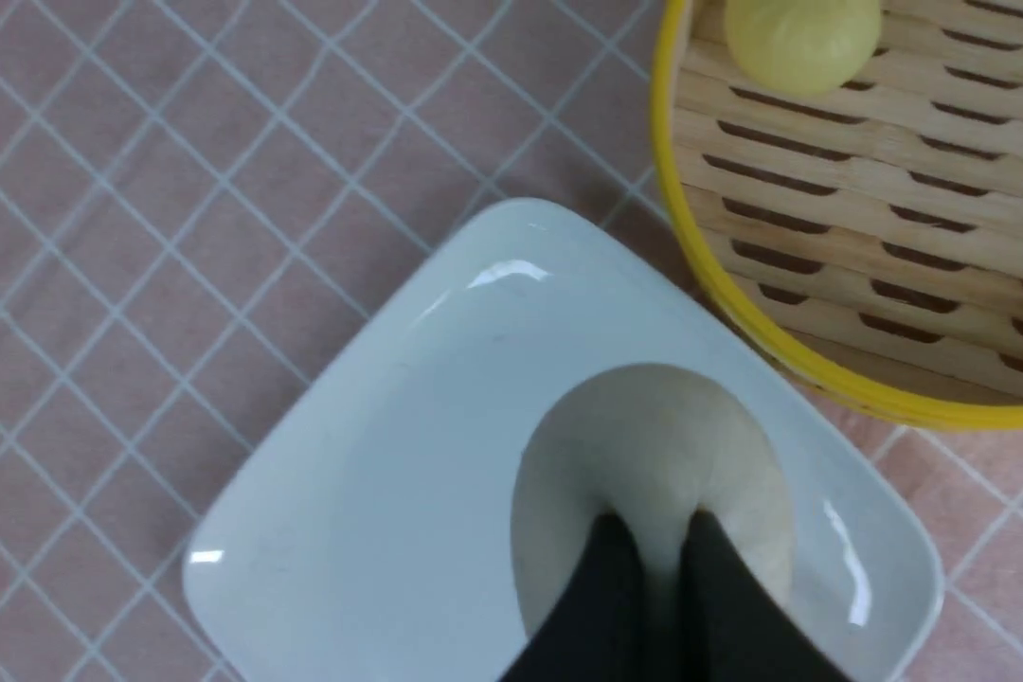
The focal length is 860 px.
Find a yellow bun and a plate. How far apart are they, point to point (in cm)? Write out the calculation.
Yellow bun: at (800, 41), depth ≈ 29.9 cm
Plate: at (349, 557), depth ≈ 36.7 cm
Difference across the image ≈ 26.4 cm
Depth difference = 36.7 - 29.9 = 6.8 cm
Straight-line distance = √(difference across the image² + depth difference²) = √(26.4² + 6.8²) = 27.3 cm
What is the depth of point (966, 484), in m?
0.334
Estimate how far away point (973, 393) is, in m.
0.308
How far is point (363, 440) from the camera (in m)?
0.370
